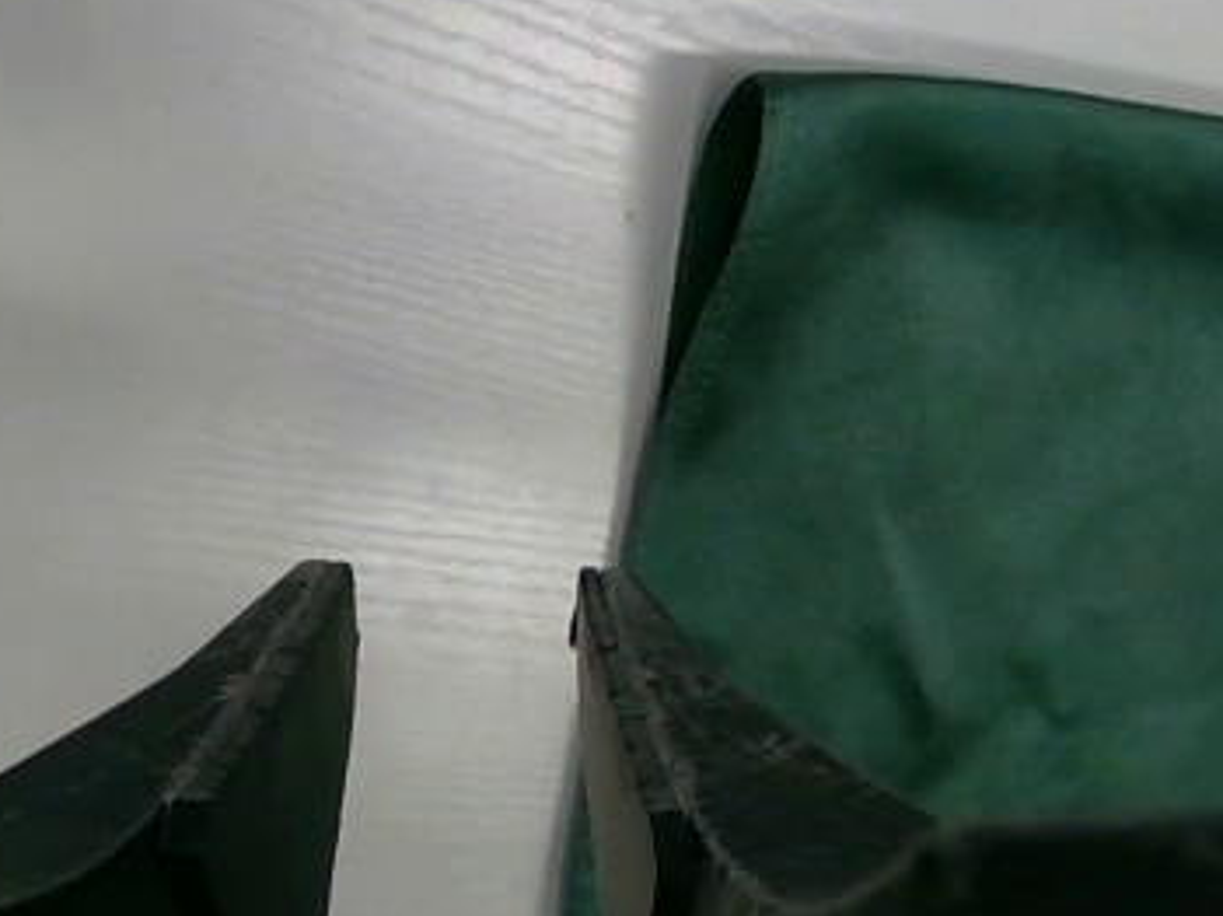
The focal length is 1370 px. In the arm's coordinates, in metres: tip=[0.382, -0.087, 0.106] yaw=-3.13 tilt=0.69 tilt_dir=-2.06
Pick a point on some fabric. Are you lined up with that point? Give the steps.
Fabric: pixel (1102, 431)
Spot straight below the gripper: (275, 386)
Offset right in the picture ≈ 0.185 m
Offset up in the picture ≈ -0.029 m
Picture right, in the arm's axes = (cos(yaw), sin(yaw)) = (cos(-3.13), sin(-3.13)) = (-1.000, -0.012)
Picture up, in the arm's axes = (-sin(yaw), cos(yaw)) = (0.012, -1.000)
Move = offset right * picture right + offset up * picture up = 0.185 * (-1.000, -0.012) + (-0.029) * (0.012, -1.000) = (-0.185, 0.027) m
Target = tip + move = (0.382, -0.087) + (-0.185, 0.027) = (0.197, -0.060) m
Length of the move = sqrt((-0.185)^2 + 0.027^2) = 0.187 m
Lined up (within 0.02 m)? 0.187 >= 0.02, so no
